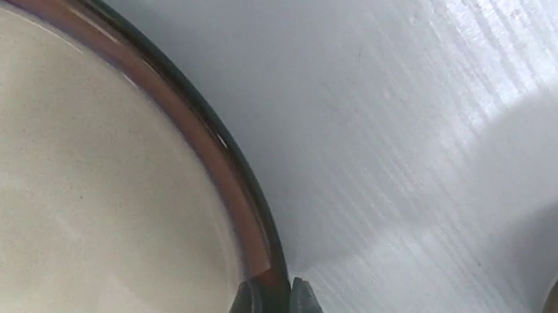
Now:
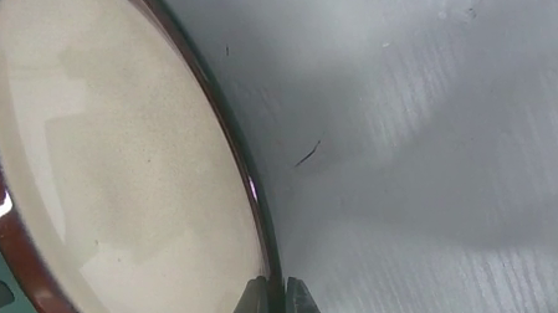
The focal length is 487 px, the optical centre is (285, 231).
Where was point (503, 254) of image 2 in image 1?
[426, 214]
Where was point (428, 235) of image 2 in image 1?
[345, 222]
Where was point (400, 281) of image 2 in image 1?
[334, 277]
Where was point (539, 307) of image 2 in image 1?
[476, 253]
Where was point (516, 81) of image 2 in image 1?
[380, 37]
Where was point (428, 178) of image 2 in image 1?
[325, 164]
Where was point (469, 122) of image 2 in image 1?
[347, 94]
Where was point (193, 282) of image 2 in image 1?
out of view
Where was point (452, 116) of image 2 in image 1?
[328, 93]
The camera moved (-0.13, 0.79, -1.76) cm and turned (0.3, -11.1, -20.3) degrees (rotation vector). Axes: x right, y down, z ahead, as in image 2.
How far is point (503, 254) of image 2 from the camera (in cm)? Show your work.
Same point in image 1: (426, 214)
Lens distortion: small
Corrected for the turn = (426, 214) rotated by (-0.3, 11.1, 20.3) degrees = (530, 287)
Shift in y = 287 - 254 = 33 px
Pixels from centre = 287 - 231 = 56 px
Depth = (focal length * move down - pixels from centre * move ahead) / shift = (487 * 0.79 - 56 * (-1.76)) / 33 = (384.73 - (-98.56)) / 33 = 483.29 / 33 = 14.6 cm
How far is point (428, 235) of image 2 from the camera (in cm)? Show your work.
Same point in image 1: (345, 222)
Lens distortion: small
Corrected for the turn = (345, 222) rotated by (-0.3, 11.1, 20.3) degrees = (441, 264)
Shift in y = 264 - 235 = 29 px
Pixels from centre = 264 - 231 = 33 px
Depth = (focal length * move down - pixels from centre * move ahead) / shift = (487 * 0.79 - 33 * (-1.76)) / 29 = (384.73 - (-58.08)) / 29 = 442.81 / 29 = 15.3 cm
